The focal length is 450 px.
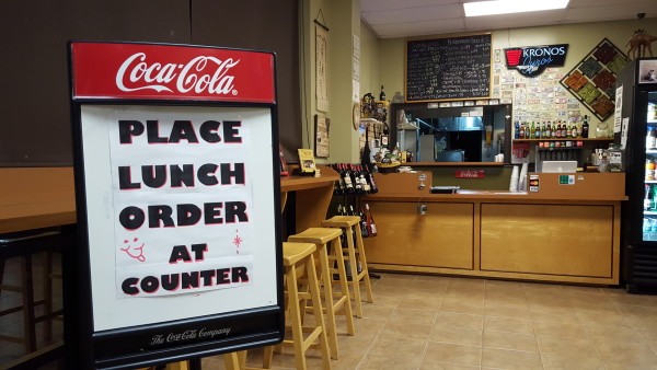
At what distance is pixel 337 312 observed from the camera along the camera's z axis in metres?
3.45

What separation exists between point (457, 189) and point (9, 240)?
386 cm

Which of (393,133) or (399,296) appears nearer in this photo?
(399,296)

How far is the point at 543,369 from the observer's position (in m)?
2.50

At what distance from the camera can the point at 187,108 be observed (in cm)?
108

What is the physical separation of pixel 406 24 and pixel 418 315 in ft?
13.4

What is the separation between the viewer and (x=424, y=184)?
175 inches

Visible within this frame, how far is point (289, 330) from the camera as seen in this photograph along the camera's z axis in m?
2.62

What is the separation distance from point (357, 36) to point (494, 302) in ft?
9.87

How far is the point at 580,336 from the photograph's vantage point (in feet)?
9.72

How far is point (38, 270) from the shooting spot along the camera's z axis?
221 centimetres

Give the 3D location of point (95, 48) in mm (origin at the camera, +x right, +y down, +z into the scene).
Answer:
(-501, -293, 973)

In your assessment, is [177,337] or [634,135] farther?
[634,135]

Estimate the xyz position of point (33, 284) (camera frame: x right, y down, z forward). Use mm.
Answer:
(-1419, 477, 2174)

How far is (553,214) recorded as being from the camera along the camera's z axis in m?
4.16

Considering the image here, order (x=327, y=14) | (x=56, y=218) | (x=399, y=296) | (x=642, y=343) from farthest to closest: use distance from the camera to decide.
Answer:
(x=327, y=14)
(x=399, y=296)
(x=642, y=343)
(x=56, y=218)

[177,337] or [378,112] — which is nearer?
[177,337]

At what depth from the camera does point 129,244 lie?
103 centimetres

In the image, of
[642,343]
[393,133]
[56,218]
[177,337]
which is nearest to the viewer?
[177,337]

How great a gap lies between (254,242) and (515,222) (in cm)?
366

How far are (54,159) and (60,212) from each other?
2.76ft

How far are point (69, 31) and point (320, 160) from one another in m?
2.76

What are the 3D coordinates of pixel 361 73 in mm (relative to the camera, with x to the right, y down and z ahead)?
(435, -1447, 5887)
